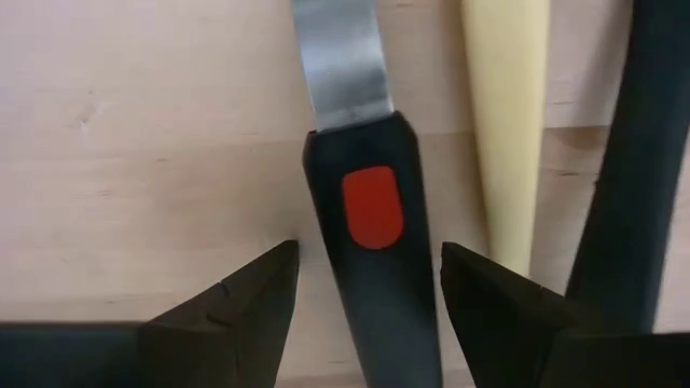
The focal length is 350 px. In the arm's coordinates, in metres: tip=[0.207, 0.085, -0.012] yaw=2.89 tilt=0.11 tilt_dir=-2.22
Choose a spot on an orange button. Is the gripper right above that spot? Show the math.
Orange button: pixel (370, 188)
Spot straight below the gripper: (375, 256)
Gap right in the picture ≈ -0.006 m
Gap up in the picture ≈ 0.027 m
Picture right, in the arm's axes = (cos(yaw), sin(yaw)) = (cos(2.89), sin(2.89)) = (-0.969, 0.249)
Picture up, in the arm's axes = (-sin(yaw), cos(yaw)) = (-0.249, -0.969)
Move = gap right × picture right + gap up × picture up = -0.006 × (-0.969, 0.249) + 0.027 × (-0.249, -0.969) = (-0.001, -0.028) m
New position = tip + move = (0.207, 0.085) + (-0.001, -0.028) = (0.206, 0.057) m
Distance to move = √((-0.001)² + (-0.028)²) = 0.028 m
Lined up (within 0.02 m)? 0.028 ≥ 0.02, so no
